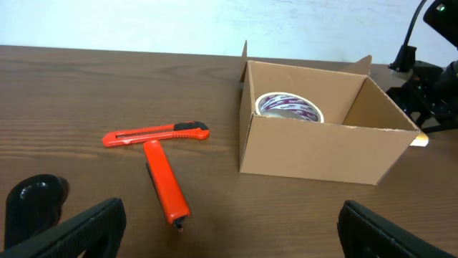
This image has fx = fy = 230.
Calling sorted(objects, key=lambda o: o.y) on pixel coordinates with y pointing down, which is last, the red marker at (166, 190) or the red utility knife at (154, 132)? the red marker
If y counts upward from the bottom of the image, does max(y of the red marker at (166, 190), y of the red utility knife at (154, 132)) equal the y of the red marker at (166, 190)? no
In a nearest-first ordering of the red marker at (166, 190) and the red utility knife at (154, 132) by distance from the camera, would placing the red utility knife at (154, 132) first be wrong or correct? wrong
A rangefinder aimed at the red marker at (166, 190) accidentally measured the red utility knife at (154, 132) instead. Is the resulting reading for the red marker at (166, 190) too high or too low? too high
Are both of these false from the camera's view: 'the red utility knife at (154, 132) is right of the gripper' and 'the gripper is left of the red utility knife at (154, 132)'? yes
